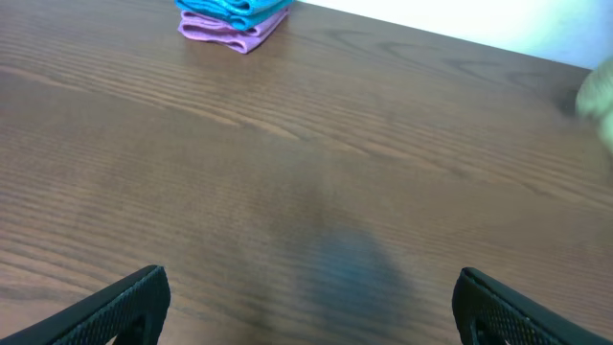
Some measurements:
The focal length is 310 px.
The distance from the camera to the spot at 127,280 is 8 centimeters.
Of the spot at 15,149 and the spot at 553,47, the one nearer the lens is the spot at 15,149.
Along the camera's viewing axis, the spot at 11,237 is 21 centimeters out.
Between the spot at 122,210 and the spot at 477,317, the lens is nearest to the spot at 477,317.
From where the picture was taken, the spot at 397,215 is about 28 centimeters away.
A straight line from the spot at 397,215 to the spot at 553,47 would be 53 centimeters long.
